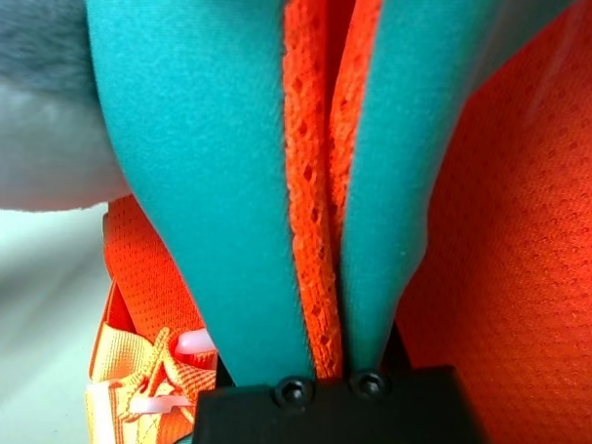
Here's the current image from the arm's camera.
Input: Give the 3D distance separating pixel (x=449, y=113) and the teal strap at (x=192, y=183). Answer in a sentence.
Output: That's roughly 43 millimeters.
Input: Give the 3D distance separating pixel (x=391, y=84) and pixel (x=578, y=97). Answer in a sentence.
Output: That's roughly 97 millimeters.
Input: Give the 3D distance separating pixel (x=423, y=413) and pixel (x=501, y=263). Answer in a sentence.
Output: That's roughly 84 millimeters.
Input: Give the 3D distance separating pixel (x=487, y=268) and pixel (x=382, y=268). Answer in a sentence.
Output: That's roughly 81 millimeters.
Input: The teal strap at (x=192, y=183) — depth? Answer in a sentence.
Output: The depth is 64 millimeters.
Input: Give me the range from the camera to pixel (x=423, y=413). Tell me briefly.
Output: 68 millimeters from the camera.
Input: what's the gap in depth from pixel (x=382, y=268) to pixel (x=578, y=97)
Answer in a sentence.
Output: My estimate is 46 millimeters.
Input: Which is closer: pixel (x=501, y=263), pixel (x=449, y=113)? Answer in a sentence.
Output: Pixel (x=449, y=113) is nearer.
